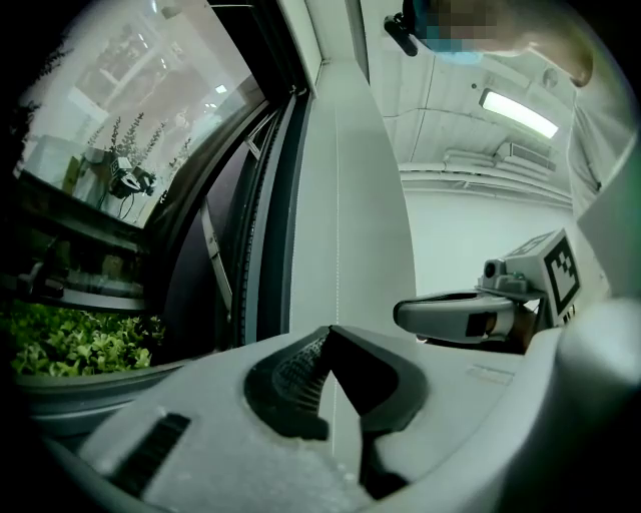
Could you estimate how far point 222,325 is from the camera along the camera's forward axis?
0.815 feet

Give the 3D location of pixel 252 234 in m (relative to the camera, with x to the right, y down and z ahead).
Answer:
(-0.116, -0.034, 0.236)

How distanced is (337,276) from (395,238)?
0.125 meters

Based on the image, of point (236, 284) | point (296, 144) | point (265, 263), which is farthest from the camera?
point (296, 144)

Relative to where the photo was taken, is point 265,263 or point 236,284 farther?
point 265,263

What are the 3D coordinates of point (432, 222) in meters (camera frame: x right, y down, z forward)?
(1.354, -0.407, 1.622)

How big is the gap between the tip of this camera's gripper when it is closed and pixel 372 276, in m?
0.163

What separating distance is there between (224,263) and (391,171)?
1.306ft

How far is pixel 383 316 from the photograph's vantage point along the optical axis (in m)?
0.234

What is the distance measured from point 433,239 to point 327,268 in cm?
186.7

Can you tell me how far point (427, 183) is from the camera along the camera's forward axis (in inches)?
63.74

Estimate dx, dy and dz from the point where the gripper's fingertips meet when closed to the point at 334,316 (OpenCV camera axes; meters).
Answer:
(0.011, 0.053, 0.145)

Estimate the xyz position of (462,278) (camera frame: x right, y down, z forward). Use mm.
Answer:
(1634, 264, 1399)

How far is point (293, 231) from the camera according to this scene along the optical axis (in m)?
0.300

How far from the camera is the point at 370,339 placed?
84mm

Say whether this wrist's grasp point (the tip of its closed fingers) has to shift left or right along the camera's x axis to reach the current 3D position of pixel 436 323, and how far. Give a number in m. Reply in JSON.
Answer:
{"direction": "right", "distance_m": 0.085}

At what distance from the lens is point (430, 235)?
1600 millimetres

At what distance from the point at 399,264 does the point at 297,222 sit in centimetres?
21.3

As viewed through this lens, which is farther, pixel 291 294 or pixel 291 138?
pixel 291 138

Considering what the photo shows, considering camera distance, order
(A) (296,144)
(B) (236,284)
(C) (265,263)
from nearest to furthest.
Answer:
(B) (236,284)
(C) (265,263)
(A) (296,144)

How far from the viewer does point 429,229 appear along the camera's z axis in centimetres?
161.6

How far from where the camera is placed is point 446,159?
1.219 metres

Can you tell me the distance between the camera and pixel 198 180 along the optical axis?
1.043 feet

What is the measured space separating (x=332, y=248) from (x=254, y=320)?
18.5cm

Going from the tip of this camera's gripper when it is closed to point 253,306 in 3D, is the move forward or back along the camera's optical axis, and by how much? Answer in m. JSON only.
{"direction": "forward", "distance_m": 0.119}

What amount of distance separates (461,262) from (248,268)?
214.8 cm

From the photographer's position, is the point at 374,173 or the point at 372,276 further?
the point at 374,173
